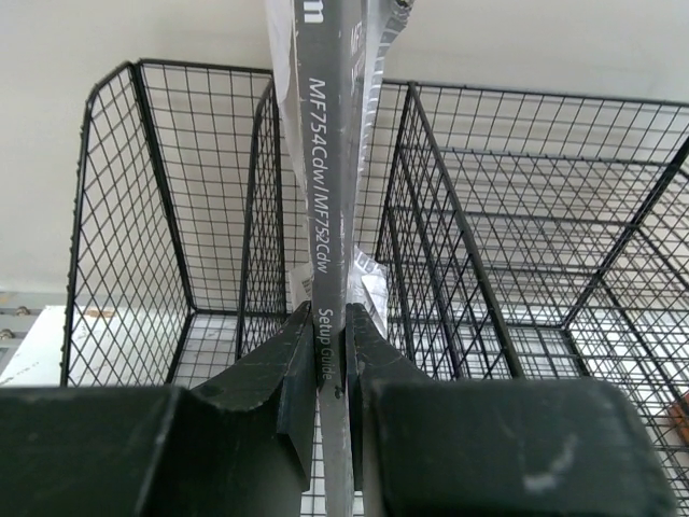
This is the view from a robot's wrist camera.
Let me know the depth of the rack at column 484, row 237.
15.7 in.
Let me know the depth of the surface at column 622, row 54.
11.4 in.
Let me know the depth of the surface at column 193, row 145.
12.7 in.
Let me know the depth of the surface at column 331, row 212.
3.8 in.
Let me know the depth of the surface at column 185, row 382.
14.7 in.
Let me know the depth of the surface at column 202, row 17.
10.6 in.
